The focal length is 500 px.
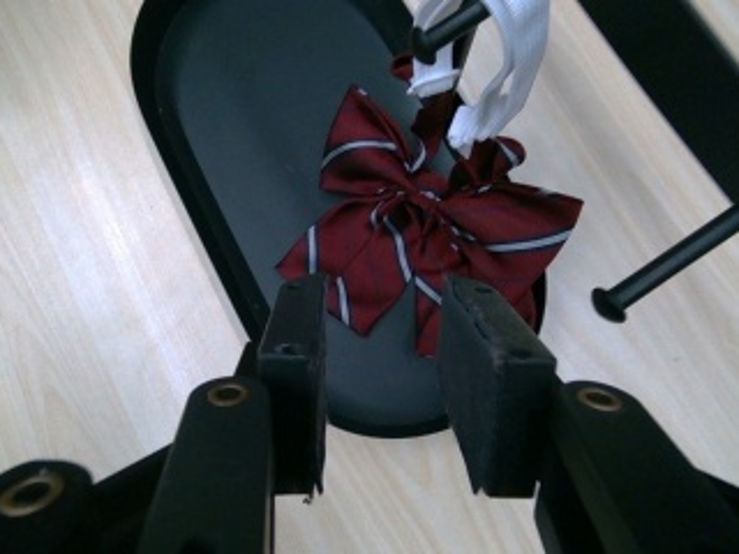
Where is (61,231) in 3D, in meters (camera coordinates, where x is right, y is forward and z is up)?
(-0.184, 0.287, 0.027)

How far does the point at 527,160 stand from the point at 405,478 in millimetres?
191

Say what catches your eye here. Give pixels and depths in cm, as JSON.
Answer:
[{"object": "black oval tray", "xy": [227, 128], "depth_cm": 29.2}, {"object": "black peg", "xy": [689, 252], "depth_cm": 10.6}]

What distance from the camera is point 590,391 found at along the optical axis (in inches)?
2.82

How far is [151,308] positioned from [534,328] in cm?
20.9

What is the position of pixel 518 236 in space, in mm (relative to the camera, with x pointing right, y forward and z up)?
(67, 234, 18)

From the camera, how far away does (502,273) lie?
245 mm

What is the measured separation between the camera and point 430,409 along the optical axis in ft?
0.90

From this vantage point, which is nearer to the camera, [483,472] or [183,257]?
[483,472]

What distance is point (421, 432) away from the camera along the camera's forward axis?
0.27m

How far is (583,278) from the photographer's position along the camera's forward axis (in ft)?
0.94

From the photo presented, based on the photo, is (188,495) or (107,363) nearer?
(188,495)

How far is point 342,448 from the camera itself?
27.5 cm

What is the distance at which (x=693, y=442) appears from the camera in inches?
10.93

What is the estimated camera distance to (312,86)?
0.966ft

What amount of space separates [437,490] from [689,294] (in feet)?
0.57

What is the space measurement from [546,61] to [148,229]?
0.25m
